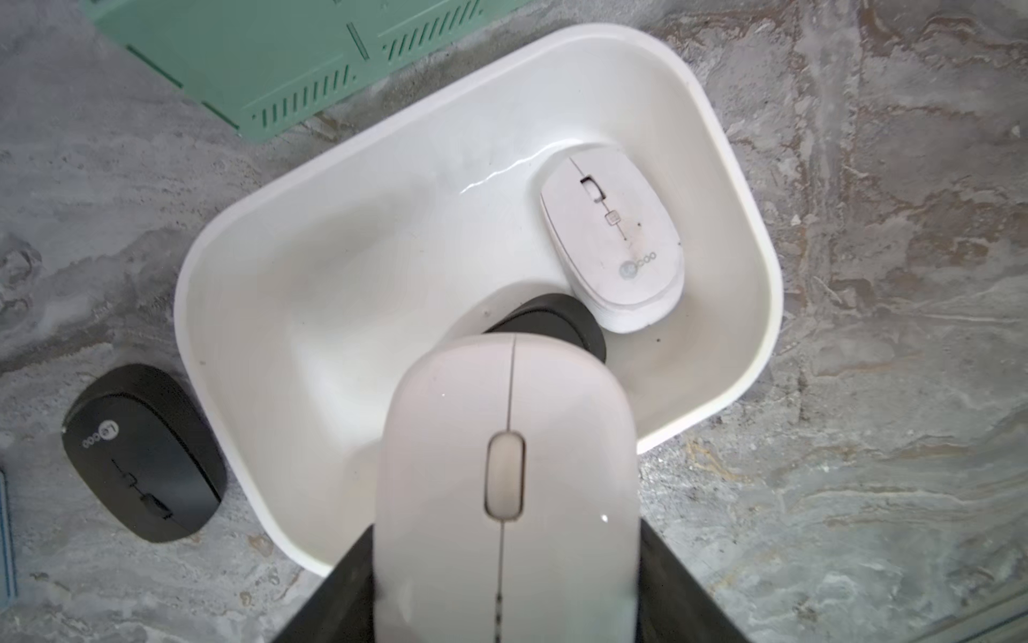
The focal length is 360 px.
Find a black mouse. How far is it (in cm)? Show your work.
Pixel: (141, 449)
Edges: (93, 382), (202, 526)
Size in pixels = √((202 - 93)² + (526 - 382)²) = 181 px
Physical size ≈ 9.6 cm
Distance from the camera = focal length · physical size / size in pixels = 360 · 9.6 / 181 = 19.1 cm
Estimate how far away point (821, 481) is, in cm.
22.3
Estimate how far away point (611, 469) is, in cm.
7.0
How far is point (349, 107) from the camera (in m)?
0.212
